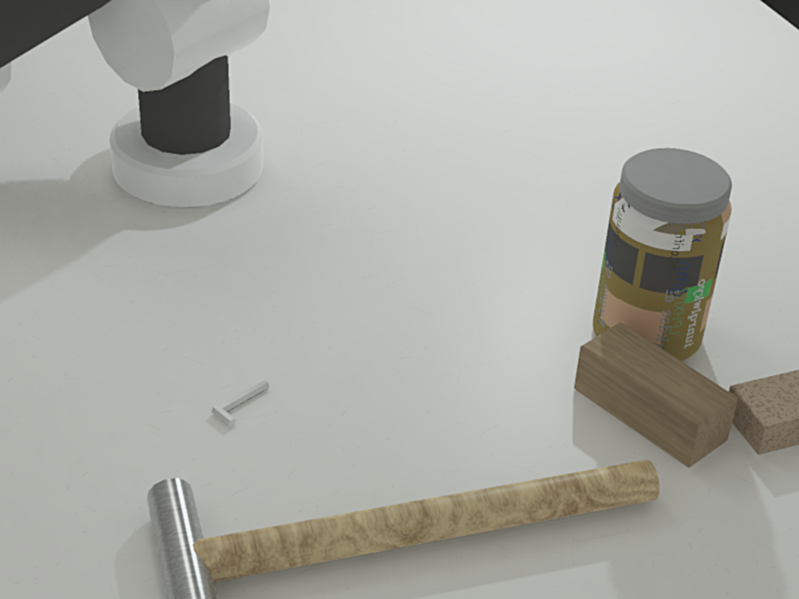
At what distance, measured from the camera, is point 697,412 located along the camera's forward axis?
2.819 feet

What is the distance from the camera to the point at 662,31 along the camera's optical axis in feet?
4.419

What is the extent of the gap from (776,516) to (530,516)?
0.153 m

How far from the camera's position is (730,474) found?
0.872 meters

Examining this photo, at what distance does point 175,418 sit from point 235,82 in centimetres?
43.5

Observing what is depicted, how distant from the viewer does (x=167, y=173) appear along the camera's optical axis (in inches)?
41.59

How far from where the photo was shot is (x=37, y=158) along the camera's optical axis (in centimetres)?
112.5

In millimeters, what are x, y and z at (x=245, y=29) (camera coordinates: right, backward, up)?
(-114, -1038, 200)

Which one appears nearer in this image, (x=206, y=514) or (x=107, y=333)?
(x=206, y=514)

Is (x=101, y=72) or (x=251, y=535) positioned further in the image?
(x=101, y=72)

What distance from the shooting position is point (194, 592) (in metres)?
0.747

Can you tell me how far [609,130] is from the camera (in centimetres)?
119.7

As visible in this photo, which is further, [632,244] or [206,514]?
[632,244]

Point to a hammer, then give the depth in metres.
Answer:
(373, 527), 0.793 metres

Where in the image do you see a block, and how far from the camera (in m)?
(655, 394), 0.871 m

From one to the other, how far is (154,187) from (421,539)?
397 millimetres

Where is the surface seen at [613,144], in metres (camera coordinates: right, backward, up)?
(0.180, -1.179, 0.130)

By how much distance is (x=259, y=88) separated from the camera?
1229 millimetres

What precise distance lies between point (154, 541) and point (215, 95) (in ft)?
1.255
